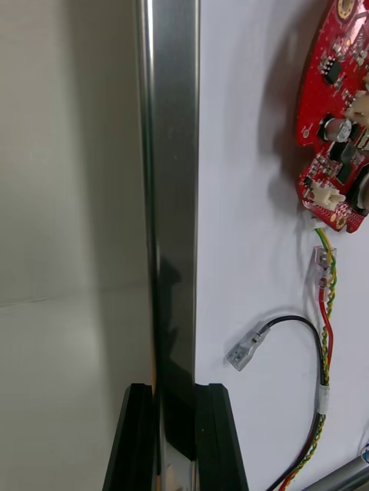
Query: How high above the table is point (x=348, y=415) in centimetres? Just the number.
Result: 0.0
